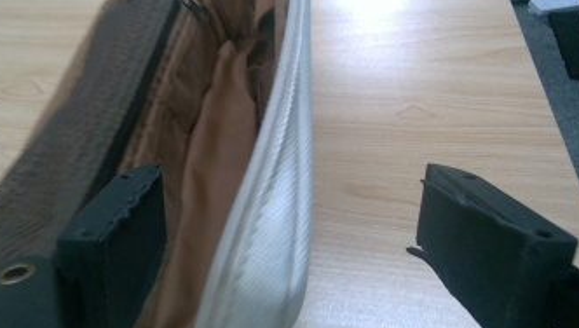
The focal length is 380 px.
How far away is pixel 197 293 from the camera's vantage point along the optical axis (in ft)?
0.541

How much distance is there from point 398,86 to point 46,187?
0.663ft

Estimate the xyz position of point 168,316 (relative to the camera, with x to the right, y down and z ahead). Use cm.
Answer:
(-5.2, 6.5, 15.8)

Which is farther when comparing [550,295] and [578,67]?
[578,67]

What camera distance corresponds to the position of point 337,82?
24.8 cm

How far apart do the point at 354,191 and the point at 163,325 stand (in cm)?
11.2

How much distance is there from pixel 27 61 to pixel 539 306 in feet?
1.064

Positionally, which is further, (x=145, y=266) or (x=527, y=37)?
(x=527, y=37)

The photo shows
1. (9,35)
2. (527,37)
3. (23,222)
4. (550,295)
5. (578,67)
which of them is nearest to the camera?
(550,295)

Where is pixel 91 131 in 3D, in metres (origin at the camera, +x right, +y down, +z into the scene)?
(-0.083, -0.014, 0.153)

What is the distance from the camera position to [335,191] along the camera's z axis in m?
0.202

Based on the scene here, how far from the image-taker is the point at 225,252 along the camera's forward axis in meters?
0.077

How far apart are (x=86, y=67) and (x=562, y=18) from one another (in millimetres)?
1485

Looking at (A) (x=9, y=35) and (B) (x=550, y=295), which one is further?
(A) (x=9, y=35)

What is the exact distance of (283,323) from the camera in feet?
0.269

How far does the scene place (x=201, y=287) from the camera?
0.548 feet

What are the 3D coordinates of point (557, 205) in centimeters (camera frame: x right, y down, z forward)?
(13.2, 2.0, 19.7)

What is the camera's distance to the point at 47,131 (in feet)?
0.504

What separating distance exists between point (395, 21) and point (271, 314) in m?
0.257

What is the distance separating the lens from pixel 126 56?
18.0cm

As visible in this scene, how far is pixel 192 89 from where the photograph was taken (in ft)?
0.693

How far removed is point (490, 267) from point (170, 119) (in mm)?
154

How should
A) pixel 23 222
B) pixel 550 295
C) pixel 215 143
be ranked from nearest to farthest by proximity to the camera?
pixel 550 295
pixel 23 222
pixel 215 143
